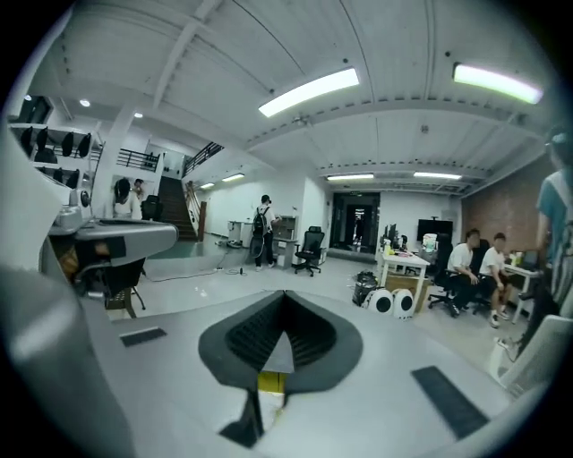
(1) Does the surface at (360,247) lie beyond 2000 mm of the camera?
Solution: yes
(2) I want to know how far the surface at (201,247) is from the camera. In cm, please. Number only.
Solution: 294.2
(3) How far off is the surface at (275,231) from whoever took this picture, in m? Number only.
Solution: 3.534
